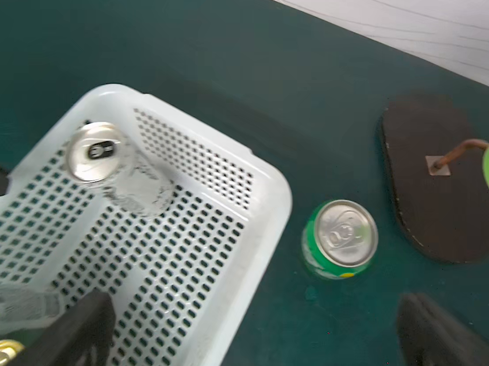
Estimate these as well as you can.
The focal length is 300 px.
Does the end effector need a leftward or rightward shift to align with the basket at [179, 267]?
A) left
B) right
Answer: A) left
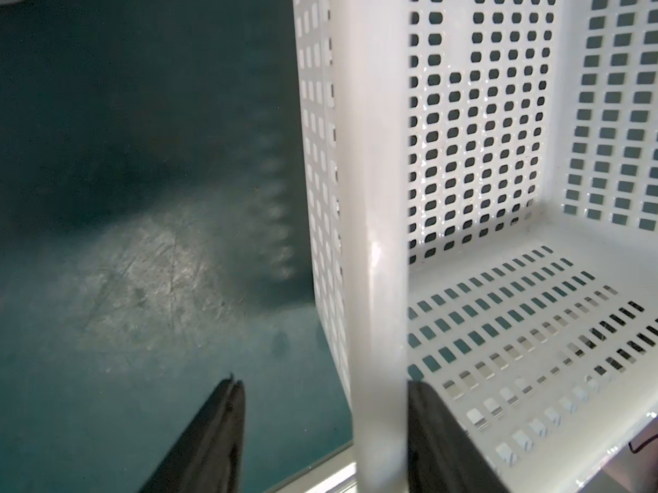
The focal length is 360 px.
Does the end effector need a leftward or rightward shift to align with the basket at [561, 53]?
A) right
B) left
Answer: A) right
